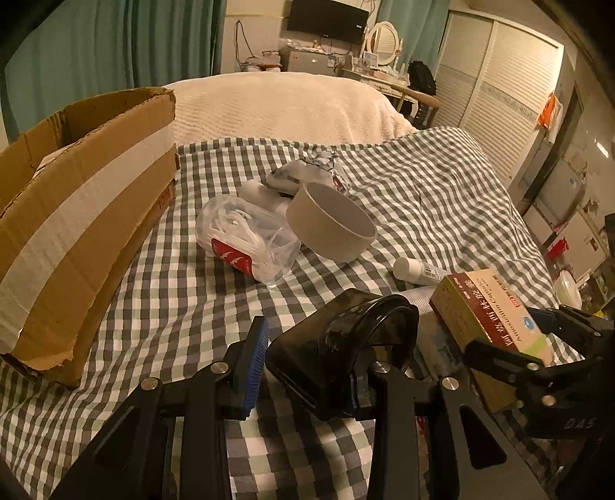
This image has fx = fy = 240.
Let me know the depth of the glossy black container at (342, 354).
84 millimeters.
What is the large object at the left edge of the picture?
It is an open brown cardboard box with a strip of tape along its side.
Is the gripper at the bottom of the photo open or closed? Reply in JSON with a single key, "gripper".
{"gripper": "open"}
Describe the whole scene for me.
A bedroom is seen from a camera above black gripper parts, with a black-and-white checkered cloth spread over the bed. A cardboard box, a clear plastic container, a roll of tape, a small carton and a glossy black object lie on the cloth. In the background are a pale blanket, green curtains, a screen, an oval mirror and white louvered doors.
